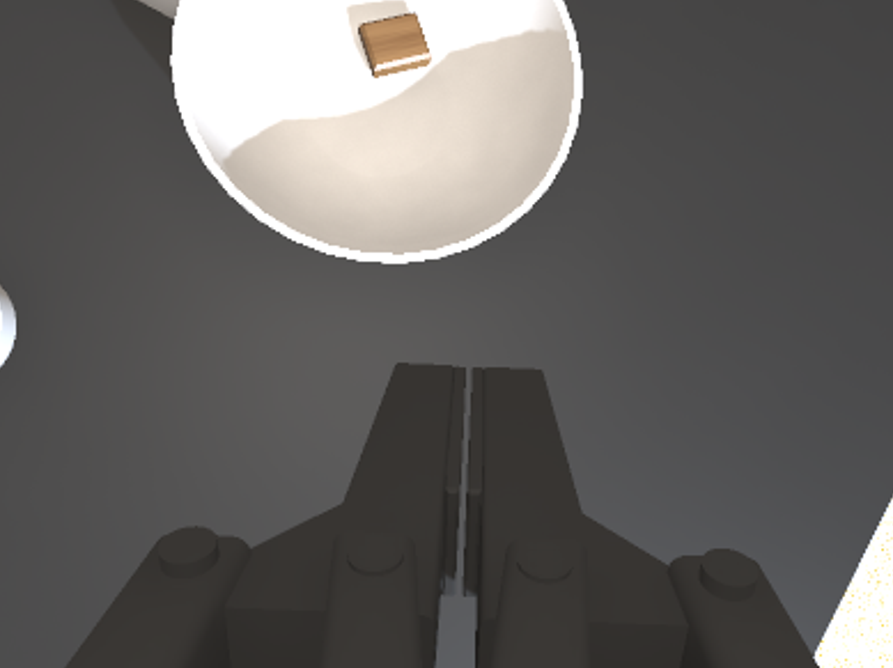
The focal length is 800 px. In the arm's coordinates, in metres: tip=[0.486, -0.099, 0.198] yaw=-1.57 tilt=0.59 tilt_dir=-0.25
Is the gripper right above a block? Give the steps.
Block: pixel (393, 44)
Where the gripper would land: (374, 424)
Offset right in the image ≈ -0.003 m
Offset up in the image ≈ 0.151 m
Image right, in the arm's axes = (cos(yaw), sin(yaw)) = (cos(-1.57), sin(-1.57)) = (0.001, -1.000)
Image up, in the arm's axes = (-sin(yaw), cos(yaw)) = (1.000, 0.001)
Move = offset right × image right + offset up × image up = -0.003 × (0.001, -1.000) + 0.151 × (1.000, 0.001) = (0.151, 0.003) m
Target = tip + move = (0.486, -0.099) + (0.151, 0.003) = (0.637, -0.096) m
Distance to move = √(0.151² + 0.003²) = 0.151 m
Lined up (within 0.02 m)? 0.151 ≥ 0.02, so no
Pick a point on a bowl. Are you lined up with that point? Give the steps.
Bowl: pixel (320, 95)
Where the gripper would land: (374, 424)
Offset right in the image ≈ -0.031 m
Offset up in the image ≈ 0.131 m
Image right, in the arm's axes = (cos(yaw), sin(yaw)) = (cos(-1.57), sin(-1.57)) = (0.001, -1.000)
Image up, in the arm's axes = (-sin(yaw), cos(yaw)) = (1.000, 0.001)
Move = offset right × image right + offset up × image up = -0.031 × (0.001, -1.000) + 0.131 × (1.000, 0.001) = (0.131, 0.031) m
Target = tip + move = (0.486, -0.099) + (0.131, 0.031) = (0.617, -0.068) m
Distance to move = √(0.131² + 0.031²) = 0.135 m
Lined up (within 0.02 m)? 0.135 ≥ 0.02, so no
